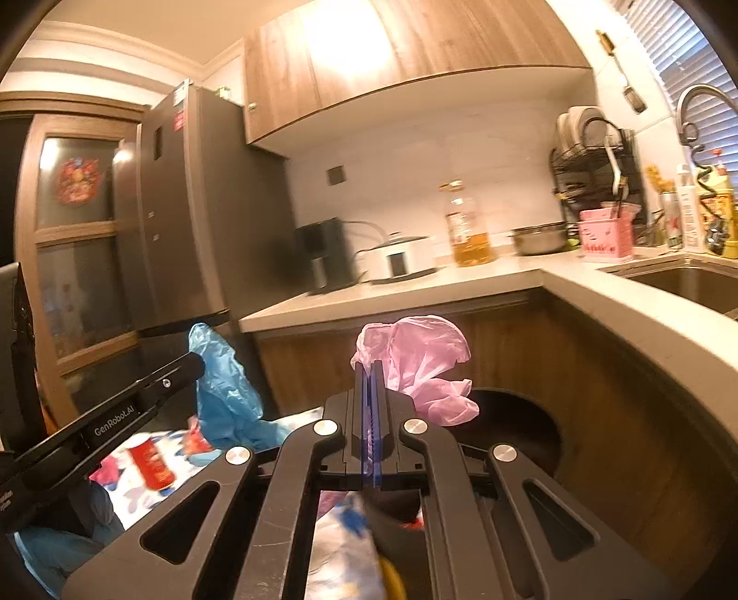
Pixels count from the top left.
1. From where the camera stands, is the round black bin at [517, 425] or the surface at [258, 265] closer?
round black bin at [517, 425]
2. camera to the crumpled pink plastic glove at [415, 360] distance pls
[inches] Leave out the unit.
5.5
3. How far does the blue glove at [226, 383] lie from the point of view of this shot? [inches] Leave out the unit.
6.6
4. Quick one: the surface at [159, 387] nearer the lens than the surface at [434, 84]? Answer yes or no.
Yes.
